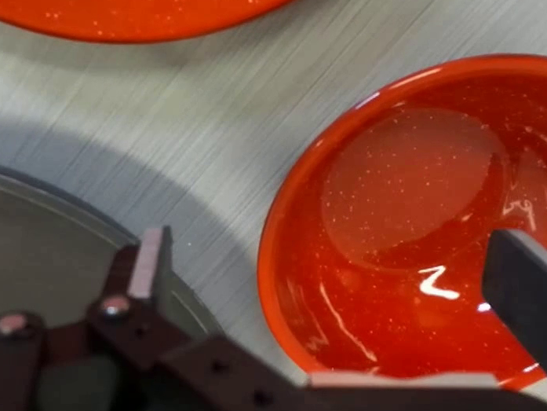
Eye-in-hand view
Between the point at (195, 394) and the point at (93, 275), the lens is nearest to the point at (195, 394).
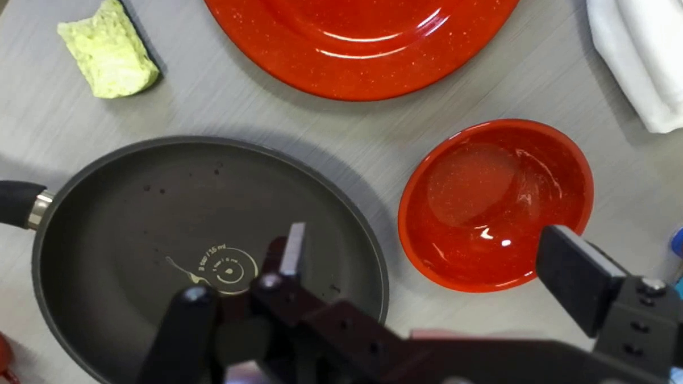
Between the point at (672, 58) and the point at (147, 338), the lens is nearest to the point at (672, 58).
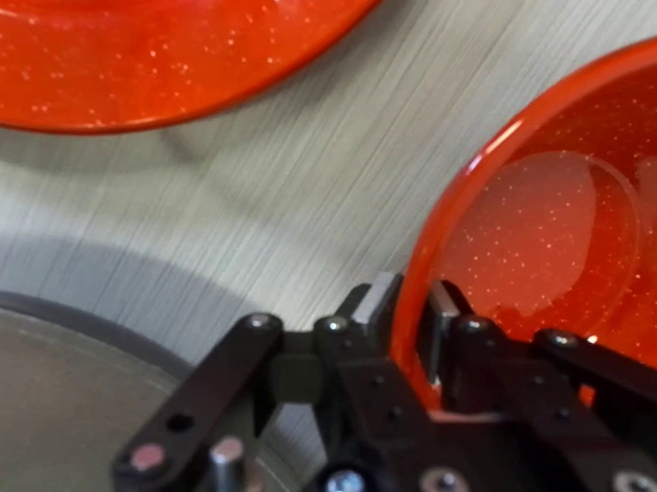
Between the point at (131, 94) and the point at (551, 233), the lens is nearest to the point at (131, 94).
